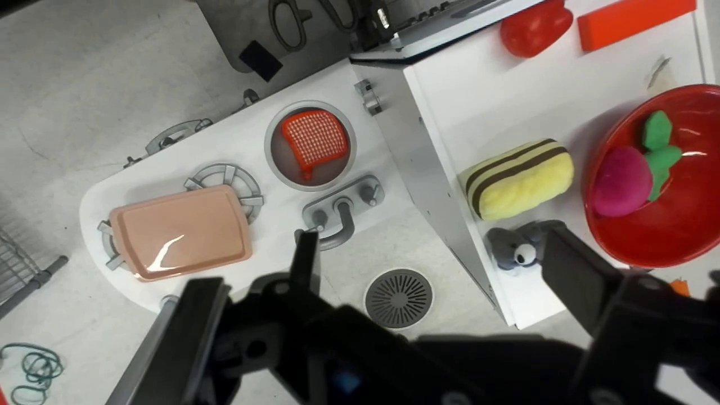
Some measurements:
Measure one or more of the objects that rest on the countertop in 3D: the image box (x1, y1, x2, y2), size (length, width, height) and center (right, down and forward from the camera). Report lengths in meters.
- yellow striped plush toy: [460, 139, 574, 220]; [0.086, 0.046, 0.047]; [0.131, -0.022, 0.358] m

